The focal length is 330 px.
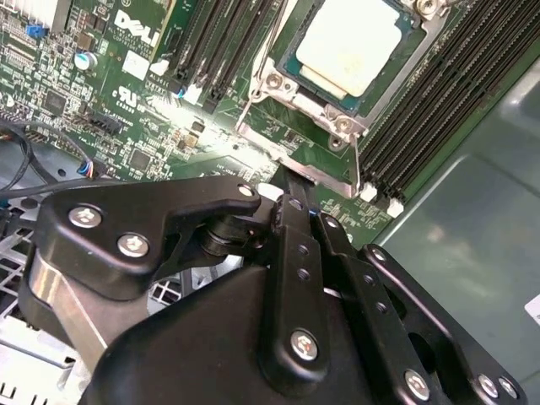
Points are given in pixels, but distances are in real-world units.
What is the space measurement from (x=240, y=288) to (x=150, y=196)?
1.32 inches

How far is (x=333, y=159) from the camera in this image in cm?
21.0

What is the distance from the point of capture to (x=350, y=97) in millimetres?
185

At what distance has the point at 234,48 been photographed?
0.595 ft

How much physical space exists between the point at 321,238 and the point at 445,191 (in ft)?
0.380

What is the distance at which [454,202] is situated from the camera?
186 millimetres

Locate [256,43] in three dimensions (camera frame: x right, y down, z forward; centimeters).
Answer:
(-0.6, -8.5, 18.0)

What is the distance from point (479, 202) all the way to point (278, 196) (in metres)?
0.110

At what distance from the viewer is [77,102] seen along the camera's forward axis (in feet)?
0.661

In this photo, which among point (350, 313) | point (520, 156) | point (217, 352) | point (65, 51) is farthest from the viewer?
point (65, 51)

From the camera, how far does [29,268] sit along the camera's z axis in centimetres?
7.3

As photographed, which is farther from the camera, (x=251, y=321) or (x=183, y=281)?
(x=183, y=281)

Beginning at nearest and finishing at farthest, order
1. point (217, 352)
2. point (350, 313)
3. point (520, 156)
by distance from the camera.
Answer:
point (217, 352) → point (350, 313) → point (520, 156)

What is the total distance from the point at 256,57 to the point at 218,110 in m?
0.038

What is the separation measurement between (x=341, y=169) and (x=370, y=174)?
0.061 feet

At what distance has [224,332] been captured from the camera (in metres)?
0.065

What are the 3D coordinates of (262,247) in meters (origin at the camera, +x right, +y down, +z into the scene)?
(-0.002, 0.016, 0.112)

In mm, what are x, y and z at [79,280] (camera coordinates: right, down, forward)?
(-38, 16, 66)

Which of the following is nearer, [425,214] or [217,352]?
[217,352]

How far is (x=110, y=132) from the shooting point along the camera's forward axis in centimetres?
20.7

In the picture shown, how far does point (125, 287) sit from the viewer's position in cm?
6.6

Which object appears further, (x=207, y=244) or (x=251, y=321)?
(x=207, y=244)

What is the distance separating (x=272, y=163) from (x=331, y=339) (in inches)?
5.85
